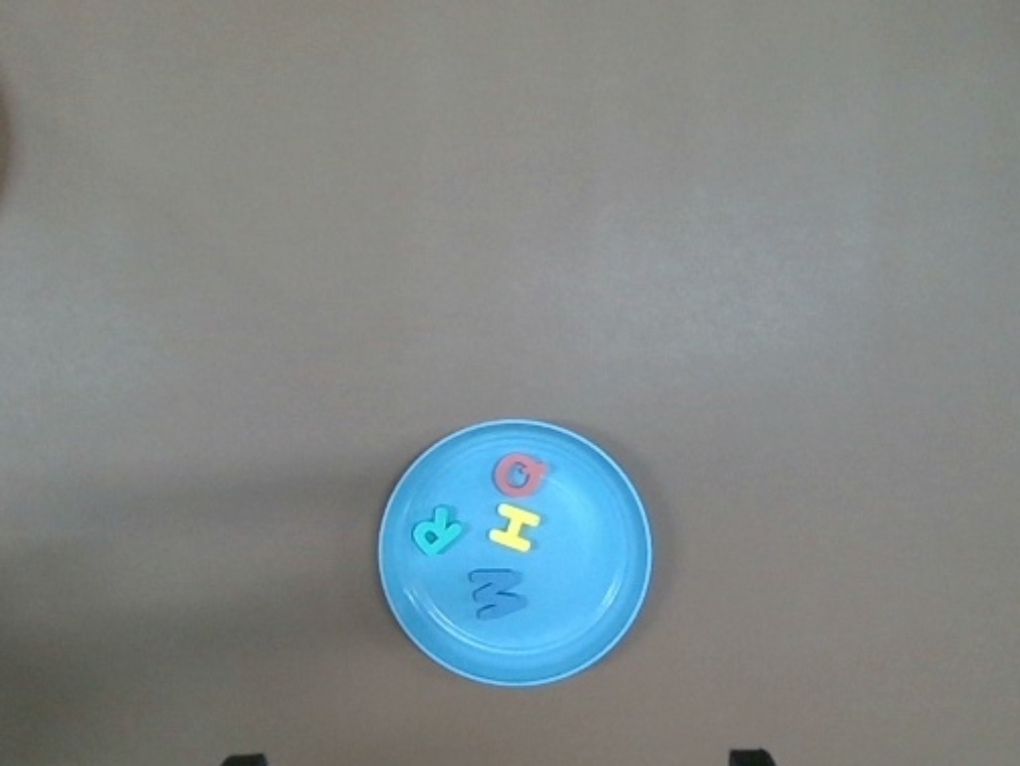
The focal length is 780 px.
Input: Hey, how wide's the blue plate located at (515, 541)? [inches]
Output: 7.7 in
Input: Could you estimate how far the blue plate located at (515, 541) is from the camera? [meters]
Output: 0.580 m
